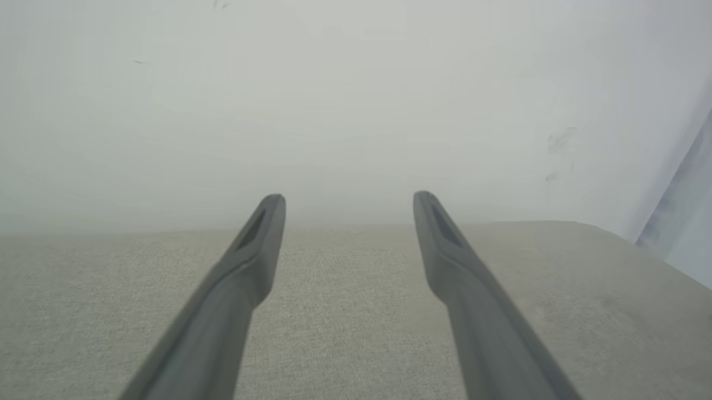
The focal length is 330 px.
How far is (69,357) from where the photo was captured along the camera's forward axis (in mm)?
215

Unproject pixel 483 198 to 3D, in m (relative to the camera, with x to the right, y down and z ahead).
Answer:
(0.293, -0.005, 0.742)

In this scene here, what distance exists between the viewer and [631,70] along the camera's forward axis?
703 millimetres

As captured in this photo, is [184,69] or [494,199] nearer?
[184,69]

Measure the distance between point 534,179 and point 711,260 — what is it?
2.083 feet

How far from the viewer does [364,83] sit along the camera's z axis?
544mm

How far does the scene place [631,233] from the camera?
39.40 inches

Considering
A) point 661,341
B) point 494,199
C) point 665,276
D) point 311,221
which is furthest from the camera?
point 494,199

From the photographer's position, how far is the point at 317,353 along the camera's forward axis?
9.78 inches

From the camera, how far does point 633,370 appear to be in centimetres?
27.6

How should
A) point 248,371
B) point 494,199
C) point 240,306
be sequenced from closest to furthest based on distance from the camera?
1. point 240,306
2. point 248,371
3. point 494,199

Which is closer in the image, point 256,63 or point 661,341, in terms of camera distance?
point 661,341

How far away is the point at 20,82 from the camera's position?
1.360ft

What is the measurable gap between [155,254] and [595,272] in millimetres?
525

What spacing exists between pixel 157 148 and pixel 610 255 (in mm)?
709

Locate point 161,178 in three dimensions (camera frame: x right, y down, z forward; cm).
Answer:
(-31.2, -3.5, 52.2)

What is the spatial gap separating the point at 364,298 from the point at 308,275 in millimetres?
60

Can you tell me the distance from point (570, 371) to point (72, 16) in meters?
0.675

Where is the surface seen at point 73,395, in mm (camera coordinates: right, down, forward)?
(-169, 118, 195)

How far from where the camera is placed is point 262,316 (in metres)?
0.272

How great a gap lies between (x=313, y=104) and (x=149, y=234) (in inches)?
12.03

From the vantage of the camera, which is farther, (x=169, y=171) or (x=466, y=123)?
(x=466, y=123)

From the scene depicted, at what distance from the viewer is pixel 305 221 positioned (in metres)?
0.633
